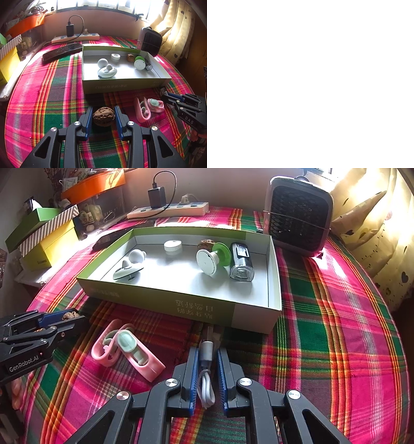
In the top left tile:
Question: Depth of the white screw-top jar at (115,56) from the viewer?
Answer: About 21.3 centimetres.

Question: The spot at pixel (104,64) and the dark phone at (62,51): which one is nearer to the camera?
Answer: The spot at pixel (104,64) is in front.

Question: Range to the spot at pixel (152,27)?
Answer: Looks like 39.3 centimetres.

Question: What's the depth of the white ball at (102,63) in this frame?
Answer: Its depth is about 18.4 centimetres.

Question: Estimate, in the real 3D scene, the distance from the white screw-top jar at (115,56) to the knob at (107,72).
Answer: 8.3 centimetres or so.

Question: Does the knob at (107,72) lie farther from the camera than the wrinkled brown walnut at (103,116)?
Answer: yes

Question: 20 centimetres: is the spot at pixel (76,46) farther than that from the camera?
Answer: yes

